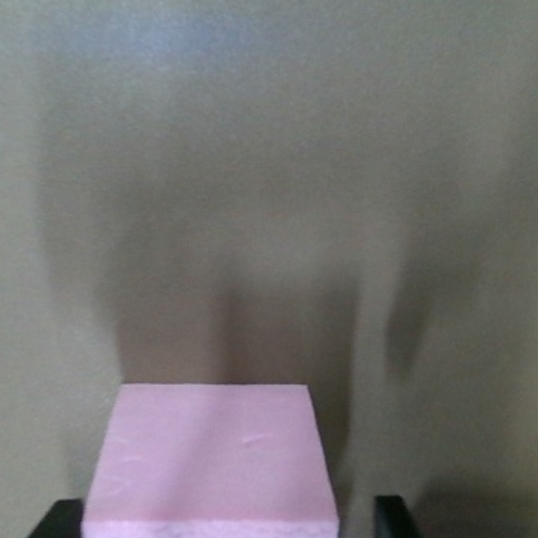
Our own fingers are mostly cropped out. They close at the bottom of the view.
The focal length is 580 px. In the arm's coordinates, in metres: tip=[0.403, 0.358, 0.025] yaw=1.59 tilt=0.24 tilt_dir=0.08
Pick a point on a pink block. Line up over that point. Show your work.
Pink block: at (210, 520)
Where the gripper would land: (230, 513)
Error right in the image ≈ -0.003 m
Error up in the image ≈ 0.023 m
Image right, in the arm's axes = (cos(yaw), sin(yaw)) = (cos(1.59), sin(1.59)) = (-0.019, 1.000)
Image up, in the arm's axes = (-sin(yaw), cos(yaw)) = (-1.000, -0.019)
Move = error right × image right + error up × image up = -0.003 × (-0.019, 1.000) + 0.023 × (-1.000, -0.019) = (-0.023, -0.003) m
New position = tip + move = (0.403, 0.358) + (-0.023, -0.003) = (0.380, 0.355) m
Distance to move = √((-0.023)² + (-0.003)²) = 0.023 m
Lined up already (within 0.02 m)? 0.023 ≥ 0.02, so no
